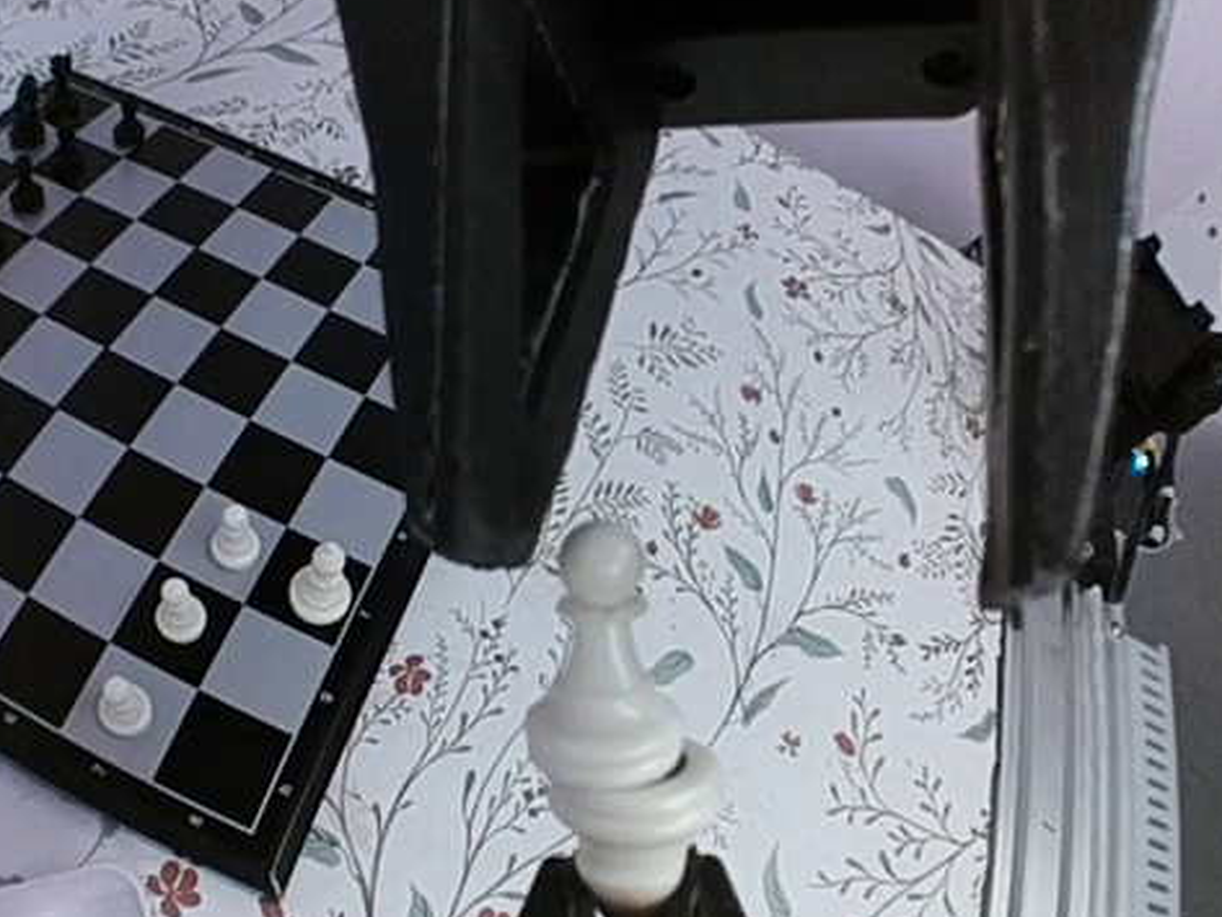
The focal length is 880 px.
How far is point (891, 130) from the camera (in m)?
0.586
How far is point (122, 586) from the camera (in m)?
0.239
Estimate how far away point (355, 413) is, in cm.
31.0
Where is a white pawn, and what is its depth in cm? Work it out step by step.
Position in the image: (638, 791)
Endpoints: (528, 748), (667, 699)
Span in pixels = √((667 − 528)² + (748 − 699)²) = 147 px
Real span ≈ 1.4 cm
Distance = focal length × real span / span in pixels = 880 × 1.4 / 147 = 8.4 cm
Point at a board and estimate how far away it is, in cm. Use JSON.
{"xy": [172, 350], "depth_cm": 29.3}
